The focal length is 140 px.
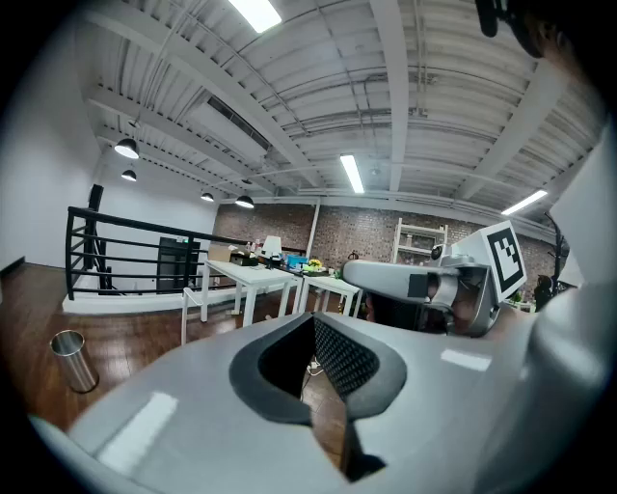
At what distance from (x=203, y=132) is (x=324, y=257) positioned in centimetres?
417.3

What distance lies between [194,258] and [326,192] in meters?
6.801

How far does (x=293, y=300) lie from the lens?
2725 millimetres

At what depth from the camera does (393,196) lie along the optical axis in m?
3.022

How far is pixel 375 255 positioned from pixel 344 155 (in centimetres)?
243.7

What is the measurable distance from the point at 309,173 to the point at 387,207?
207.9 cm

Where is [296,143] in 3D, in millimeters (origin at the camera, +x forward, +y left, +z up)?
(2507, 230, 1945)

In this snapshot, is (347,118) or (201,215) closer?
(347,118)

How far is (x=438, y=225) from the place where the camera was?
9.011ft

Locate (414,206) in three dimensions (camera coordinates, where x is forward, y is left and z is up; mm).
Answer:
(3033, -2561, 882)

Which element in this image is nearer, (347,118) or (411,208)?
(347,118)

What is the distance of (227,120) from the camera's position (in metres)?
1.630

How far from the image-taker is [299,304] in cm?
173.3

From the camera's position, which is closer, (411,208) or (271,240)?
(271,240)

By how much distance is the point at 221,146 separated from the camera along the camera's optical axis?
9.138 ft

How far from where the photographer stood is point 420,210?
2.950 meters

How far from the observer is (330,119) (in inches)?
70.19

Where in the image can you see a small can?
(72, 360)
